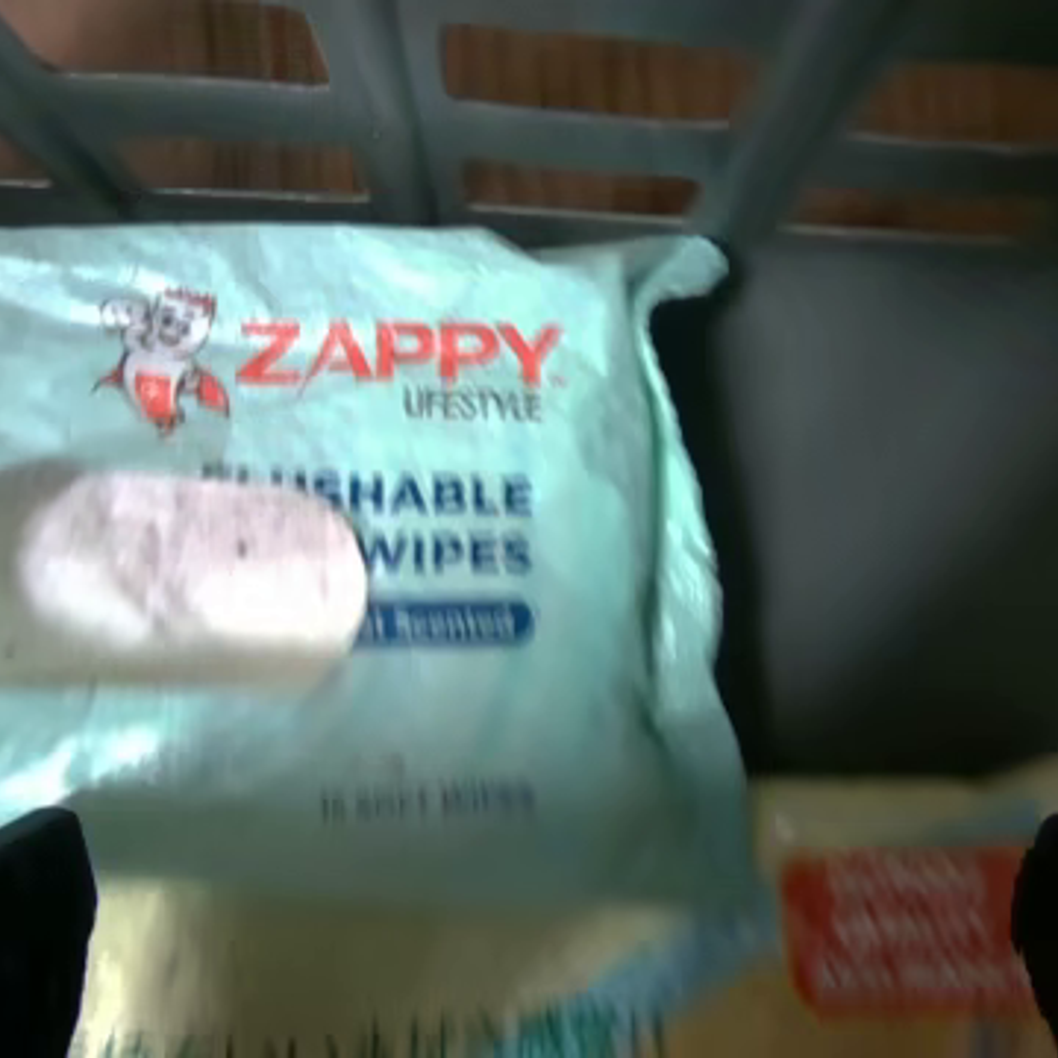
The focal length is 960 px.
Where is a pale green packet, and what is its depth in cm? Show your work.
Position in the image: (407, 368)
Edges: (160, 229), (176, 869)
Apparent size = sqrt((176 - 160)**2 + (869 - 229)**2) = 640 px
Physical size ~ 6.7 cm
Distance = focal length * physical size / apparent size = 960 * 6.7 / 640 = 10.1 cm
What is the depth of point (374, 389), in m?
0.10
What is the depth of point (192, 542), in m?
0.10
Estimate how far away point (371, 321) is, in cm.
9.8
